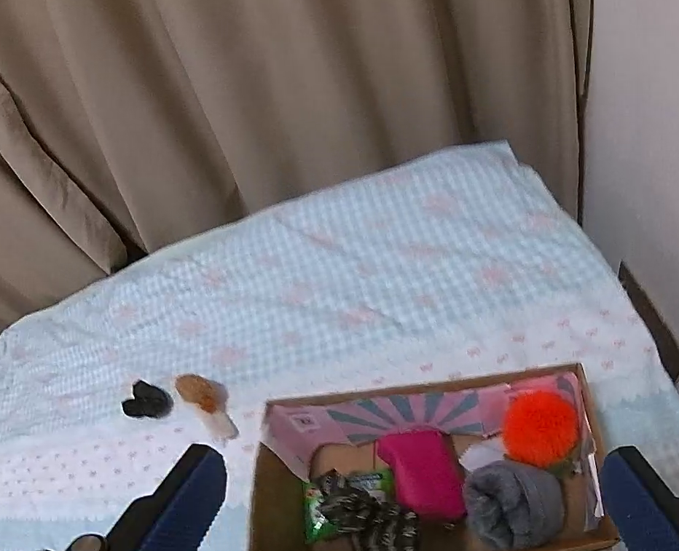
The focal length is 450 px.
[request] Point (409, 504): less than 0.2 m from camera? Write 1 for yes and 0 for no.
[reply] 0
[request] How far does point (638, 193) sit from point (44, 398)? A rough figure will do. Reply in plain English.
[reply] The vector from point (44, 398) to point (638, 193) has a length of 1.17 m.
[request] How far does point (638, 193) lie from the point of view of this shot? A rough figure will do. Reply in plain English.
[reply] From the lens, point (638, 193) is about 0.62 m away.
[request] Can you see whether point (44, 398) or point (186, 400) is farther from the camera? Reply in plain English.
[reply] Out of point (44, 398) and point (186, 400), the one further from the camera is point (44, 398).
